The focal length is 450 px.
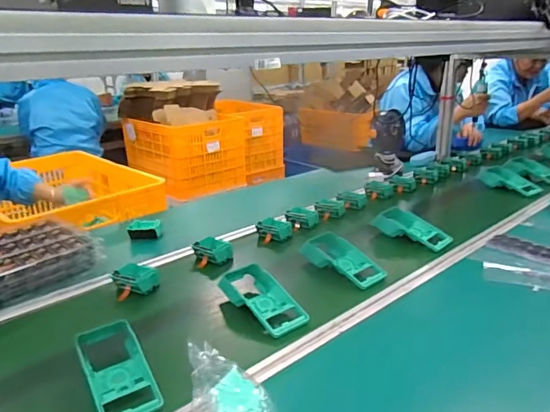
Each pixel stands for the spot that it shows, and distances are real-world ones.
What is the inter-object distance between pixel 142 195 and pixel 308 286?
0.657 metres

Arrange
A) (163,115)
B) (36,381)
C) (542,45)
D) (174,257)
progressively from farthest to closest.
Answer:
(163,115) → (542,45) → (174,257) → (36,381)

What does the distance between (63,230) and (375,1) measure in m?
0.960

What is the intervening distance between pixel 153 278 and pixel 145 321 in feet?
0.404

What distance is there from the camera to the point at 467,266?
0.962 metres

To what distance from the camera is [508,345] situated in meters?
0.778

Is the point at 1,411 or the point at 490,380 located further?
the point at 490,380

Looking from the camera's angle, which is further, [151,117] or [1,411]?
[151,117]

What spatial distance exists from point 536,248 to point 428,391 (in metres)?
0.493

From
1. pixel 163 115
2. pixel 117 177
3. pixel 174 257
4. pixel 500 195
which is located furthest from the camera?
pixel 163 115

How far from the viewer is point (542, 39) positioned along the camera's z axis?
120.7cm

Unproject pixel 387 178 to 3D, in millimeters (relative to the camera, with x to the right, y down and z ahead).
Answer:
(389, -95, 1564)

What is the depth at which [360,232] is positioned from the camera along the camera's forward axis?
118.8 cm

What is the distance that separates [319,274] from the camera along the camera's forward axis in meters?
1.007

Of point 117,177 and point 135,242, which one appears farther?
point 117,177

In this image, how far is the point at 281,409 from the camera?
79.1cm

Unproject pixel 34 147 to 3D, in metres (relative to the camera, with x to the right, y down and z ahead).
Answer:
(-1.365, -0.335, 2.574)

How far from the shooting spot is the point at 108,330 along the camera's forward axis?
0.736m

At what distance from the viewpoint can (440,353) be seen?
0.794 metres

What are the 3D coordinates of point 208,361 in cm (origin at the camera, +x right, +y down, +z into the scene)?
(-8.0, 18.8, 54.8)

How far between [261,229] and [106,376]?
1.896ft

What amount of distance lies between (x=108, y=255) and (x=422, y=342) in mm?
713

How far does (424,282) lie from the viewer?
3.002 ft
